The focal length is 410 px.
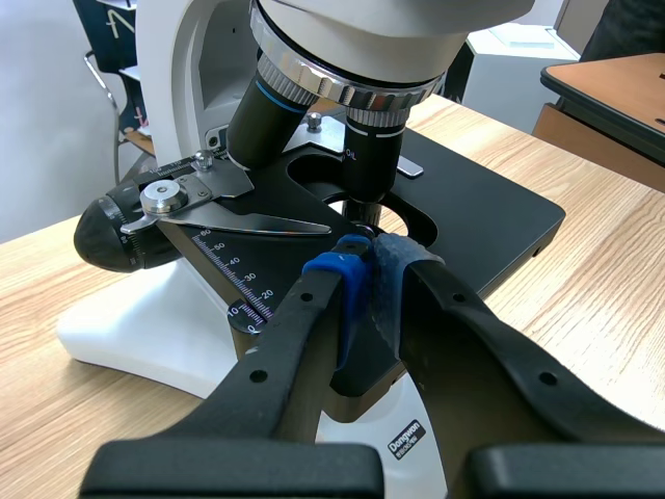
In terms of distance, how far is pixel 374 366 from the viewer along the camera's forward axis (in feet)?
0.399

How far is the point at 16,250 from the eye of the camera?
1.311 ft

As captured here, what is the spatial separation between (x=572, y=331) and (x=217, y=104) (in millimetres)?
348

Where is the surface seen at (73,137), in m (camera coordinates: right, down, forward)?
(-0.807, -0.366, 1.242)

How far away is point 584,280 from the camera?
414 millimetres

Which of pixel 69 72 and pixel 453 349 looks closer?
pixel 453 349

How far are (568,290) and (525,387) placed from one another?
1.285ft

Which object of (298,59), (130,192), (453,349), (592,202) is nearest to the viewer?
(453,349)

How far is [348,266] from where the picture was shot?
0.108 metres

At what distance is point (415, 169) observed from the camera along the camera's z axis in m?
0.195

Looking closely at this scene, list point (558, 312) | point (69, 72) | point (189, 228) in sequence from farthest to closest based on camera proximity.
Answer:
point (69, 72) > point (558, 312) > point (189, 228)

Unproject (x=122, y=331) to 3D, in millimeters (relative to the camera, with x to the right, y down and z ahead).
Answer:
(-146, 51, 277)

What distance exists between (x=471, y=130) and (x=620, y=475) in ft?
2.167

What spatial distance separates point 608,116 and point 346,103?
85.5 cm

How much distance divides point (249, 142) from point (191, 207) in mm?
35

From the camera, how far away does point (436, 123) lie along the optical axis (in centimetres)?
64.9

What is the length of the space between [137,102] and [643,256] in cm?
120.9

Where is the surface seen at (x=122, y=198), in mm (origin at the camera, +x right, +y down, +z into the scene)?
(-120, -33, 228)

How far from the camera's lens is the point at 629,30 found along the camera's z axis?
1093mm

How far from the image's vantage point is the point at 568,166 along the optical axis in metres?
0.575

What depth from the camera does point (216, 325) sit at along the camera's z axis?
27.2 cm

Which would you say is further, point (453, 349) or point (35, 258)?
point (35, 258)

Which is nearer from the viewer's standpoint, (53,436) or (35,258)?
(53,436)
